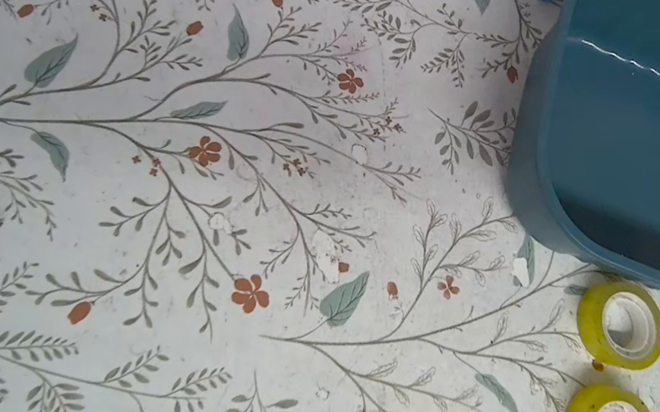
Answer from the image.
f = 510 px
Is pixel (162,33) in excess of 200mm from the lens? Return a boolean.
true

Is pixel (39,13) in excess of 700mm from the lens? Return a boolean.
false

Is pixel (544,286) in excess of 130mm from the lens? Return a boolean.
true

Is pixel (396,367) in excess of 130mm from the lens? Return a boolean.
true

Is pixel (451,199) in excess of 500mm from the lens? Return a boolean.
false

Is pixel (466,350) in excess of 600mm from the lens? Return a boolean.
false

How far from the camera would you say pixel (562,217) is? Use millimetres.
235mm

